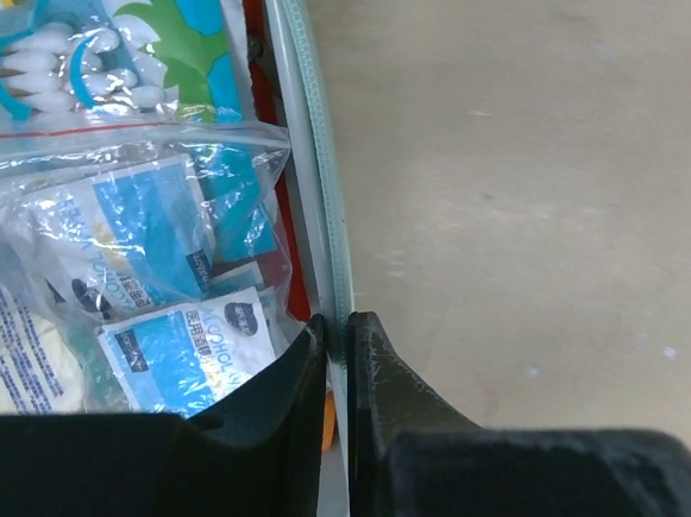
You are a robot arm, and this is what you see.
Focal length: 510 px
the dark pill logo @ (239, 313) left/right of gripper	Left
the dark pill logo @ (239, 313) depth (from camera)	14 centimeters
